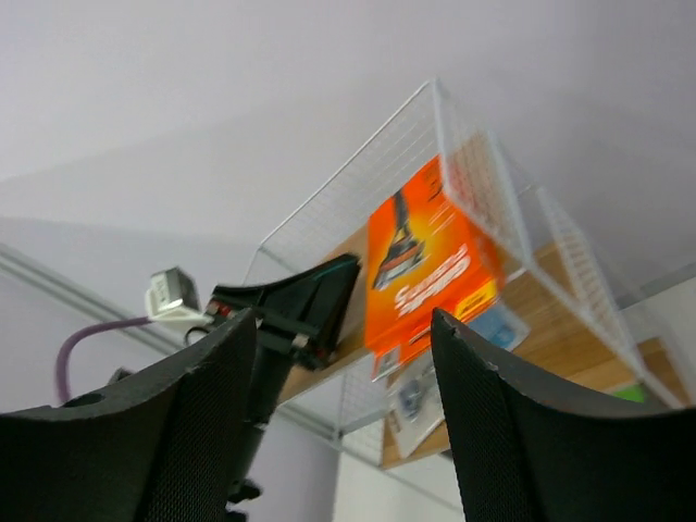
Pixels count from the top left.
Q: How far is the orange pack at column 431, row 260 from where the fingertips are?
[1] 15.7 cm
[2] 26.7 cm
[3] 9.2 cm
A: 1
